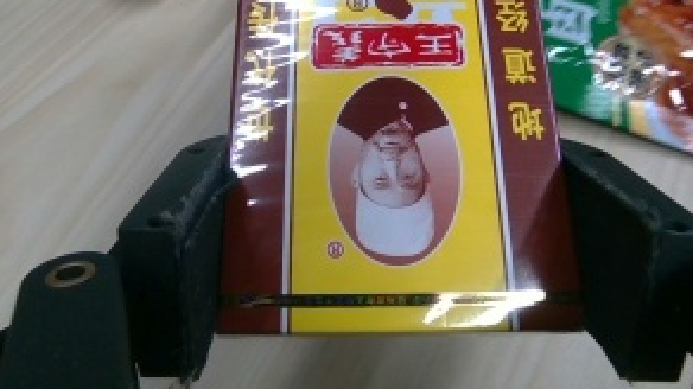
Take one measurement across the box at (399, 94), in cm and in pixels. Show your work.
Real span ~ 5.5 cm
Edges: (236, 94), (549, 94)
Apparent span = 549 - 236 = 313 px
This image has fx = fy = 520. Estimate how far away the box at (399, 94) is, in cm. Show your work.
Depth = focal length * real span / apparent span = 520 * 5.5 / 313 = 9.1 cm
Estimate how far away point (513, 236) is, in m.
0.082
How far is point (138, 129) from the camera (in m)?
0.177
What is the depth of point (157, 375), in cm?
7.0
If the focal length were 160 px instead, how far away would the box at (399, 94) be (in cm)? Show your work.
Depth = focal length * real span / apparent span = 160 * 5.5 / 313 = 2.8 cm
